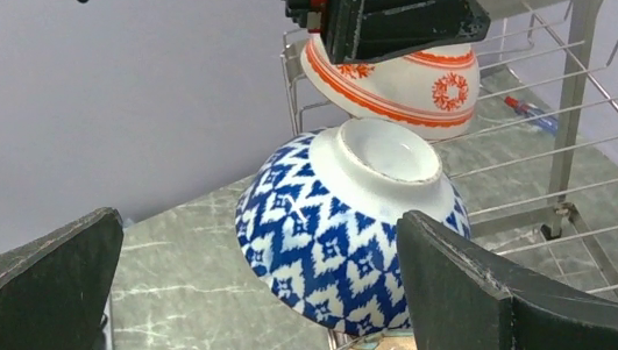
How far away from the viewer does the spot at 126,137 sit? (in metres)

0.722 m

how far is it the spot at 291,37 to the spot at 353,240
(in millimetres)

543 mm

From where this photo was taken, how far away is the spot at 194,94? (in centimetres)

71.1 cm

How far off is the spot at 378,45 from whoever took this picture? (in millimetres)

241 mm

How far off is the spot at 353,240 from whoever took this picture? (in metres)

0.202 m

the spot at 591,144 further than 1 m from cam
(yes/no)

no

